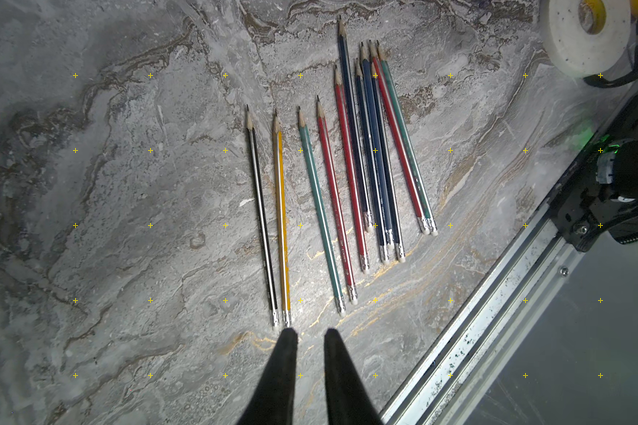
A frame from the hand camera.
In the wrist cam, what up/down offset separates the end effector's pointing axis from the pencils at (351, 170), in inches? 0.5 inches up.
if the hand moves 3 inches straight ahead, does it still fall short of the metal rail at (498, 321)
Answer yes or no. Yes.
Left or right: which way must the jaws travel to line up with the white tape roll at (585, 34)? Right.
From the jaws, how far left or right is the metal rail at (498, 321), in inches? 8.5 inches right.
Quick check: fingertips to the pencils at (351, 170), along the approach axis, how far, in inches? 6.2 inches.
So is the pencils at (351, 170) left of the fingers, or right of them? Right.
